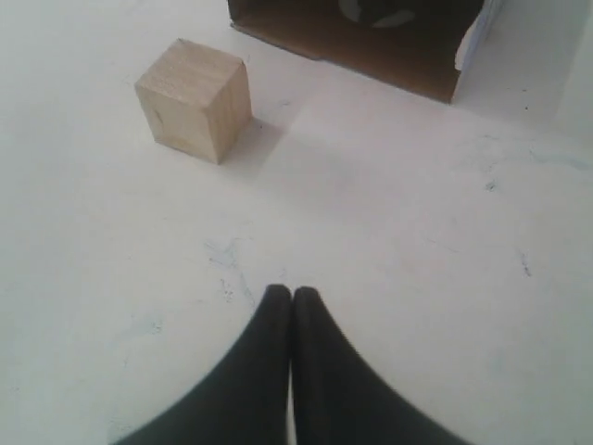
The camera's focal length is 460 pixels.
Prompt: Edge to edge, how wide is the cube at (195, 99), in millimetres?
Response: Just about 96 mm.

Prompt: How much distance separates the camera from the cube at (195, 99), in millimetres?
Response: 348 mm, roughly.

